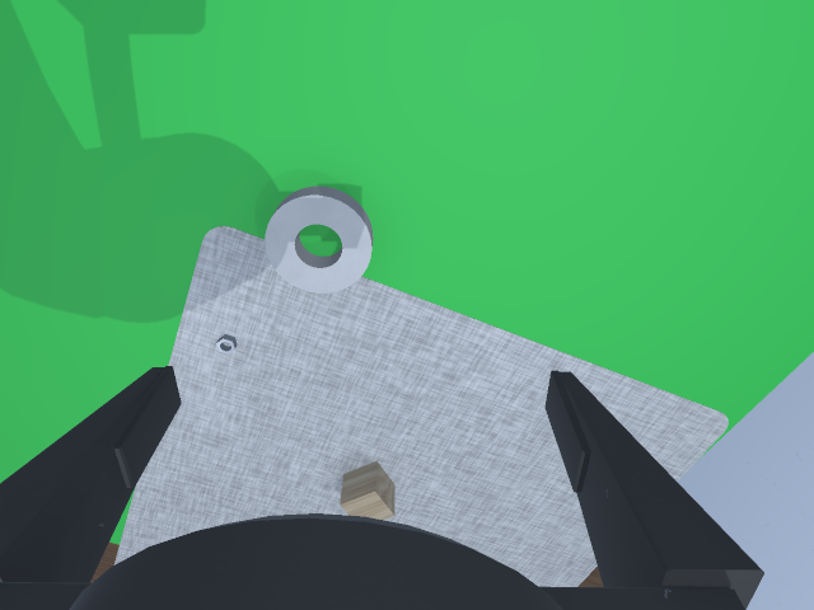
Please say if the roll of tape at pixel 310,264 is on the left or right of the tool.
Left
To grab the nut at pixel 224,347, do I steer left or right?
Left
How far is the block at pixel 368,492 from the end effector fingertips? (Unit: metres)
Around 0.355 m
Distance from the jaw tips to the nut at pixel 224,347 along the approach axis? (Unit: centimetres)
Around 24.6 cm
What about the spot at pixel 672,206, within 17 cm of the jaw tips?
No
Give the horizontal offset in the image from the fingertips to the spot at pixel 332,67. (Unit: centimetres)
3.4 cm left
